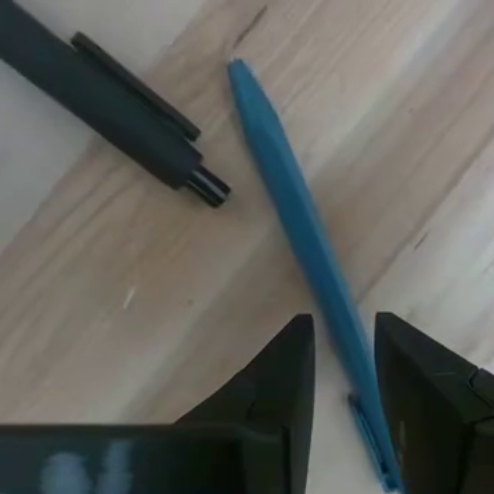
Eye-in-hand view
To push the blue pen near (299, 242) closer to the black pen near (79, 85), which way in the camera image should the gripper shove it, right or left?
Answer:
Left
In the camera image, which way should you move to go from the blue pen near (299, 242) toward the black pen near (79, 85), right or left?
Answer:
Left
